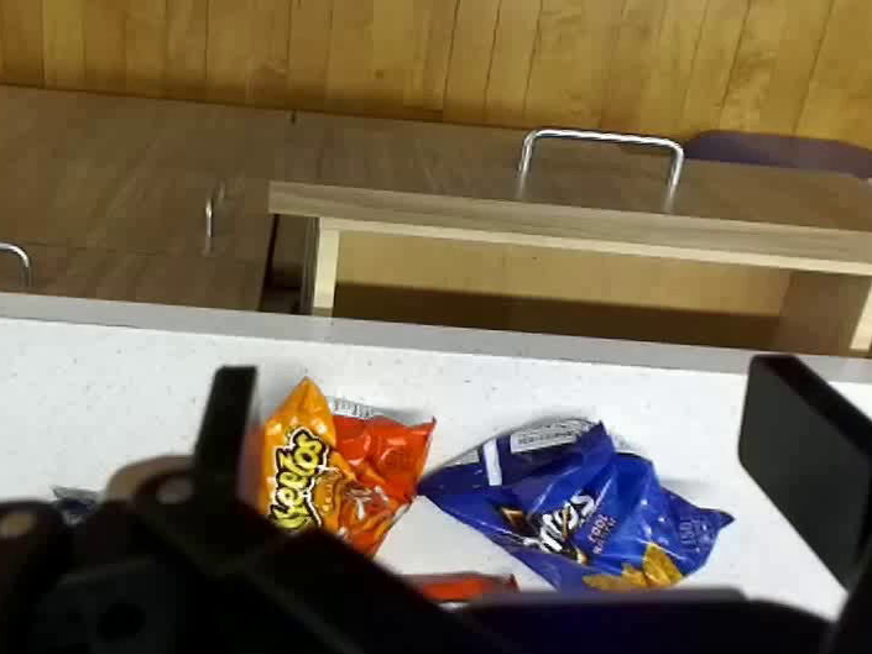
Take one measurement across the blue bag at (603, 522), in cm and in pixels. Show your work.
Actual size ≈ 12.8 cm
Endpoints: (487, 442), (681, 576)
Apparent size = sqrt((681 - 487)^2 + (576 - 442)^2) = 236 px
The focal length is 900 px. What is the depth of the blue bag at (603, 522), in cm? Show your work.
Depth = focal length * actual size / apparent size = 900 * 12.8 / 236 = 48.8 cm
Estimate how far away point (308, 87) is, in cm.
131.0
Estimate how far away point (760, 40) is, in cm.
128.9
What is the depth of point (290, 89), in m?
1.311
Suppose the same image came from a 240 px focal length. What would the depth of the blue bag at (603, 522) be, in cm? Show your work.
Depth = focal length * actual size / apparent size = 240 * 12.8 / 236 = 13.0 cm
